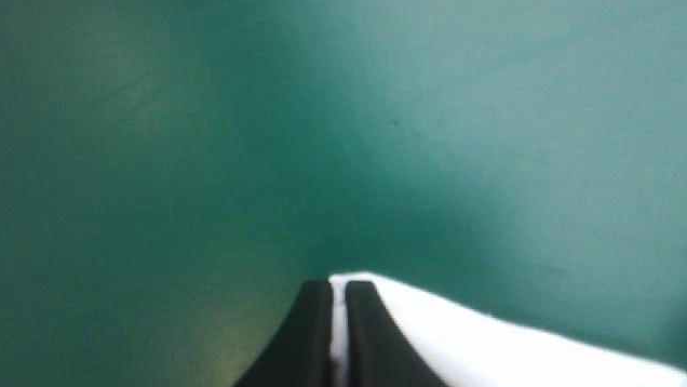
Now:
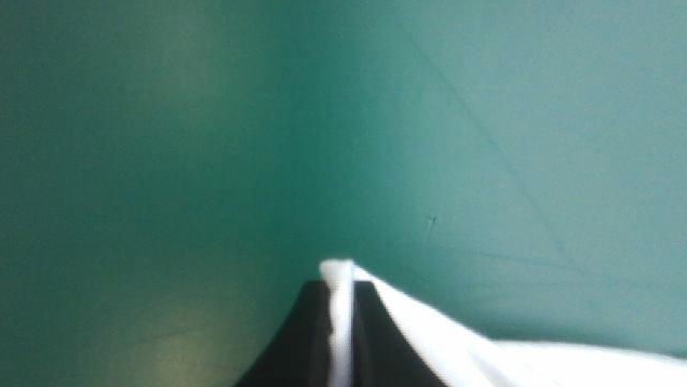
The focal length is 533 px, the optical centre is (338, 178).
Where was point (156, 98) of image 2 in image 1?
out of view
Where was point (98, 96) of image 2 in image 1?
out of view
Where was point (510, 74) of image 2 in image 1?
out of view
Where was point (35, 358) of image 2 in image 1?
out of view
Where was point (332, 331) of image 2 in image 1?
moved
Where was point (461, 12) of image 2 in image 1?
out of view
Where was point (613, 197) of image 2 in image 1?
out of view
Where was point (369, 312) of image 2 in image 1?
on the gripper
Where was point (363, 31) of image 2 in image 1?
out of view
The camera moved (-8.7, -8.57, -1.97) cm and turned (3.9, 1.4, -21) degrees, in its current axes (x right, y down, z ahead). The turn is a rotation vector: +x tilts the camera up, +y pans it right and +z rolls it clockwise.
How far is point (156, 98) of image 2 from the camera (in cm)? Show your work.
Same point in image 1: out of view, so can't triangulate
Depth ≈ 22.7 cm
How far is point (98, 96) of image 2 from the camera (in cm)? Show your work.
Same point in image 1: out of view, so can't triangulate
Depth ≈ 23.2 cm
